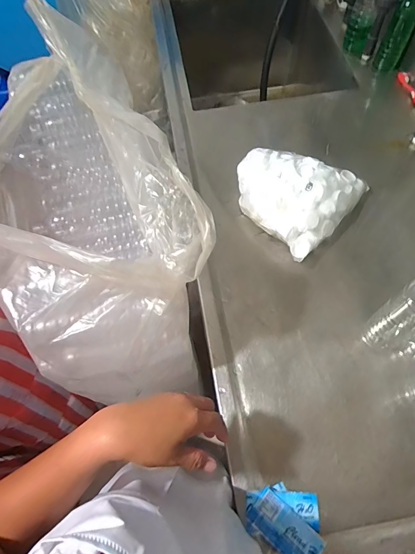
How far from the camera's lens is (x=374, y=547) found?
455 mm

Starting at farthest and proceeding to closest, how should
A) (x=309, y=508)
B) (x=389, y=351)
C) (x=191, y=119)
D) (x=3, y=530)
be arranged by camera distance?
1. (x=191, y=119)
2. (x=389, y=351)
3. (x=309, y=508)
4. (x=3, y=530)

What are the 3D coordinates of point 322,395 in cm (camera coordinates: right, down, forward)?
(18.3, 19.0, 55.5)

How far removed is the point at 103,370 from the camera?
507 mm

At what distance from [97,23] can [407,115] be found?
3.542 ft

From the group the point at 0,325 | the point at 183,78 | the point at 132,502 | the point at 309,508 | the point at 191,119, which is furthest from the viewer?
the point at 183,78

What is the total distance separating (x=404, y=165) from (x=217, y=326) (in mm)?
607

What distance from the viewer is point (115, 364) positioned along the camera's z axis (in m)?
0.507

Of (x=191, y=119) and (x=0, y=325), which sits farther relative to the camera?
(x=191, y=119)

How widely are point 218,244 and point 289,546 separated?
48.3cm

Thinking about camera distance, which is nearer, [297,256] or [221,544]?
[221,544]

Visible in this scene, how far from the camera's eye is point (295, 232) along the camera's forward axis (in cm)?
62.8

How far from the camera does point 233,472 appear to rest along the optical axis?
499 mm

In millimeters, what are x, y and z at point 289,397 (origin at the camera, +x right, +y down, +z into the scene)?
(131, 191, 552)

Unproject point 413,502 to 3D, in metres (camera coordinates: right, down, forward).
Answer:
(0.289, 0.316, 0.486)

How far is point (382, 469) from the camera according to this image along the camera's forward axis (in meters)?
0.499

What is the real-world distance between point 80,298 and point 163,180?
21.6cm

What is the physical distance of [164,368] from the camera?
0.532 metres

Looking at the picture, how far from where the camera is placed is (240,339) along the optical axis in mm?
590

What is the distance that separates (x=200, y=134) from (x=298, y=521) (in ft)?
2.551

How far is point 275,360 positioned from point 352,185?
366 mm

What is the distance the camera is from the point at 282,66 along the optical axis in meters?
1.340

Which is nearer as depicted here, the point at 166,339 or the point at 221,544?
the point at 221,544
